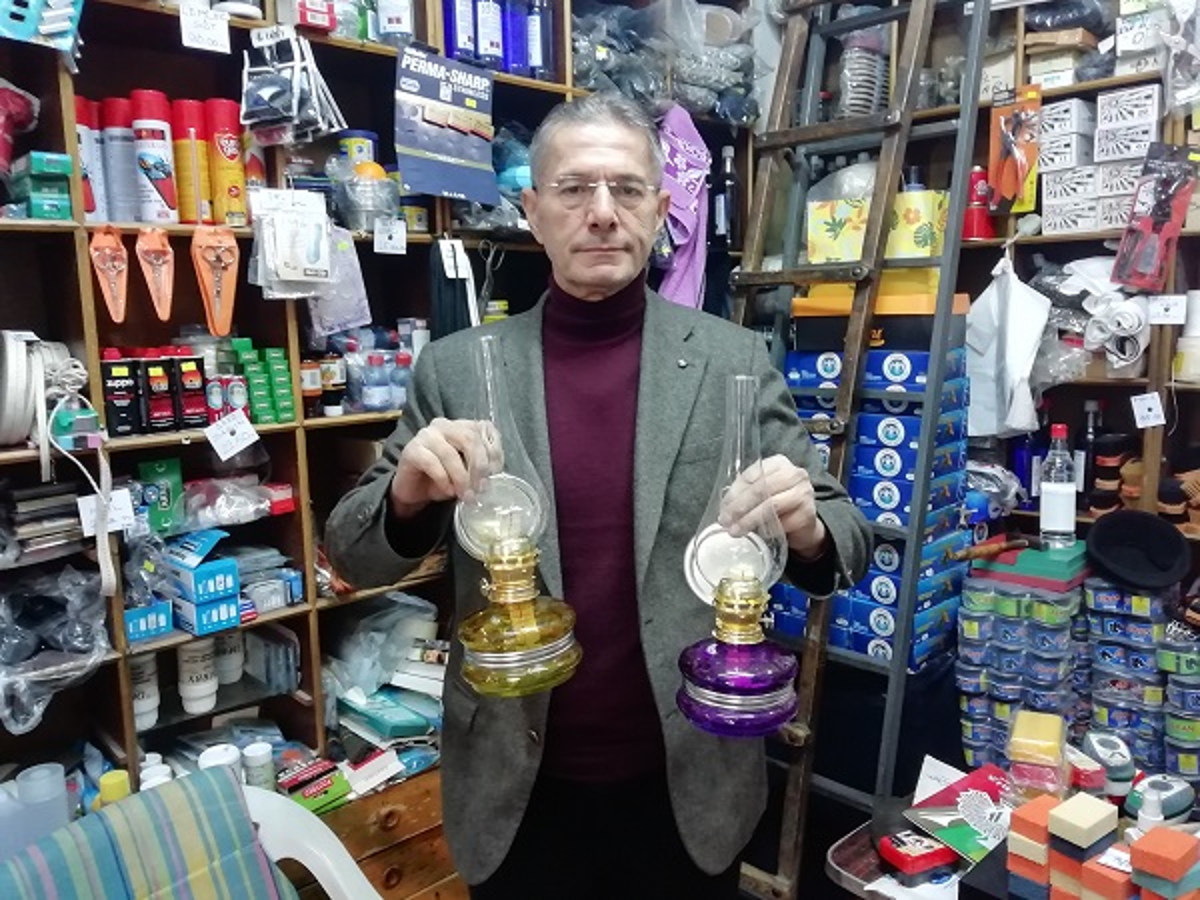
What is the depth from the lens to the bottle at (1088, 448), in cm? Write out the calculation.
Edges: (1095, 399), (1080, 509)
True size across the view ≈ 26.8 cm
Size in pixels = √((1095 − 1080)² + (509 − 399)²) = 111 px
Focal length ≈ 900 px
Depth = focal length × true size ÷ size in pixels = 900 × 26.8 ÷ 111 = 217.3 cm
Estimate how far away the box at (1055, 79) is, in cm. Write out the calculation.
Edges: (1030, 83), (1075, 76)
True size across the view ≈ 11.8 cm
Size in pixels = √((1075 − 1030)² + (83 − 76)²) = 46 px
Depth = focal length × true size ÷ size in pixels = 900 × 11.8 ÷ 46 = 230.9 cm
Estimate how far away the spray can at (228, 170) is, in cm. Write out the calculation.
Edges: (222, 98), (231, 227)
True size across the view ≈ 23.4 cm
Size in pixels = √((231 − 222)² + (227 − 98)²) = 129 px
Depth = focal length × true size ÷ size in pixels = 900 × 23.4 ÷ 129 = 163.3 cm
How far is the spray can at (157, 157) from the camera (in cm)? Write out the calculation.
Edges: (148, 89), (159, 223)
True size across the view ≈ 23.0 cm
Size in pixels = √((159 − 148)² + (223 − 89)²) = 134 px
Depth = focal length × true size ÷ size in pixels = 900 × 23.0 ÷ 134 = 154.5 cm
